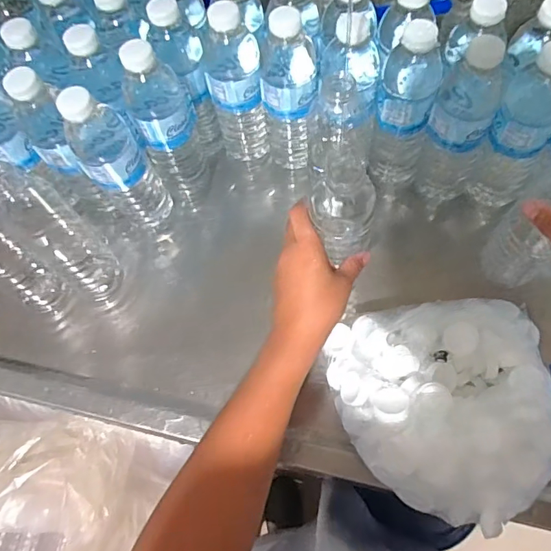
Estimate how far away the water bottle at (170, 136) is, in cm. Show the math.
Endpoints: (127, 41), (204, 200)
Actual size: about 19.9 cm
Apparent size = sqrt((204 - 127)^2 + (200 - 41)^2) = 177 px
Focal length: about 470 px
Depth = focal length * actual size / apparent size = 470 * 19.9 / 177 = 52.8 cm
